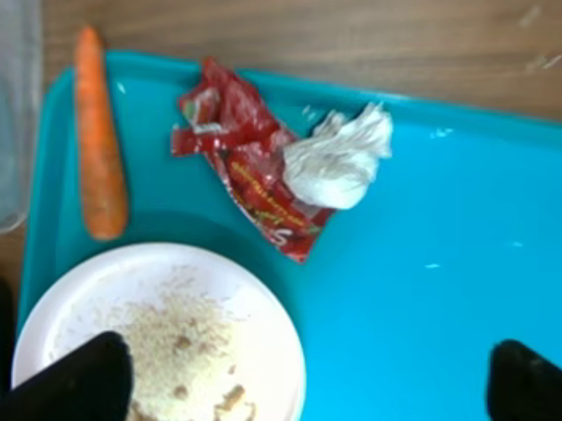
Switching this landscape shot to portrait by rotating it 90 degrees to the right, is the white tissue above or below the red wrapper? Below
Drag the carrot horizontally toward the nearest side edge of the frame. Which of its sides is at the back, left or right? Right
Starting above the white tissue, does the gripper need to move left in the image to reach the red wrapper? Yes
